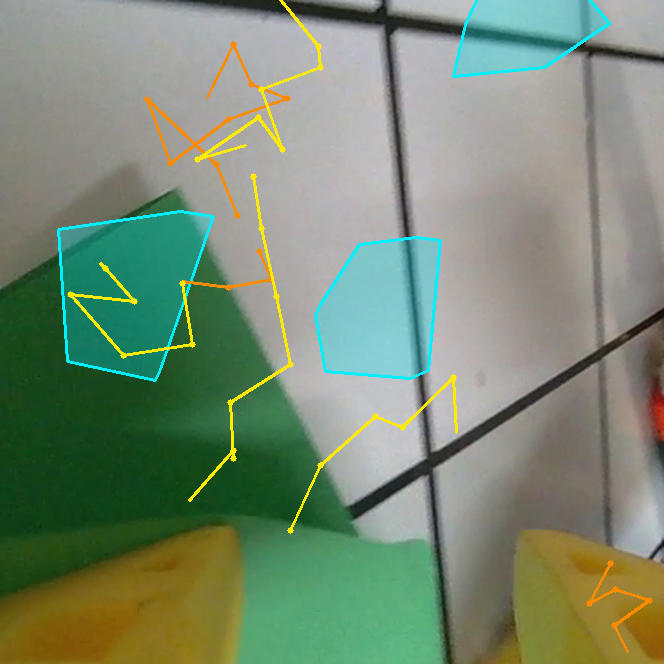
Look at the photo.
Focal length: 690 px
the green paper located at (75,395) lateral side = left
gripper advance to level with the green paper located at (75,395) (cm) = 1.0
